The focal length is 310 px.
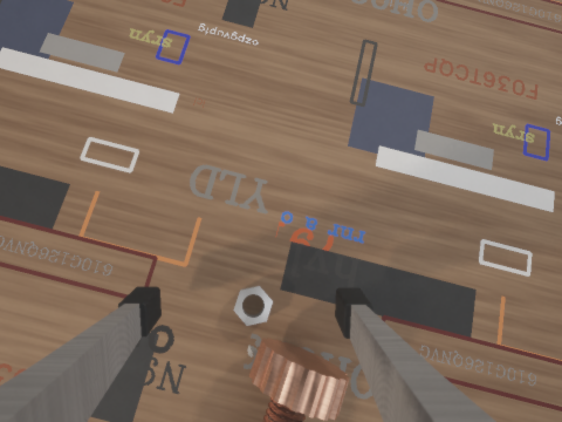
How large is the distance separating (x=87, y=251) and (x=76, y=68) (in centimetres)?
10.1

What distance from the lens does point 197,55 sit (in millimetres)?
173

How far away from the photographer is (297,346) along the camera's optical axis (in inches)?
5.86

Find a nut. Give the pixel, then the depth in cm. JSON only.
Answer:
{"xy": [253, 318], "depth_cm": 14.1}

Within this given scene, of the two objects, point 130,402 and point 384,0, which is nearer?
point 130,402

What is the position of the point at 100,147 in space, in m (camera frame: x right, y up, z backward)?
(-0.095, 0.033, -0.157)

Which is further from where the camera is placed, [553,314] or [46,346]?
[553,314]

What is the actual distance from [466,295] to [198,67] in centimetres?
18.8

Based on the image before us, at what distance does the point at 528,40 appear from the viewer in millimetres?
198

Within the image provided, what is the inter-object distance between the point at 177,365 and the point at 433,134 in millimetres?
180

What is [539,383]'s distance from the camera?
158mm

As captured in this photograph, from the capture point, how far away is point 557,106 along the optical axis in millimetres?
190

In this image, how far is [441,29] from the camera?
0.193m

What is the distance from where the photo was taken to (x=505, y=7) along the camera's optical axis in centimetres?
20.1

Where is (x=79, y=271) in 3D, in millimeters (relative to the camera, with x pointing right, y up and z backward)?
(-98, -29, -144)

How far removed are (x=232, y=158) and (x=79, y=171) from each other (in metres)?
0.079

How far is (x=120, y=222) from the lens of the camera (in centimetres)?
15.1
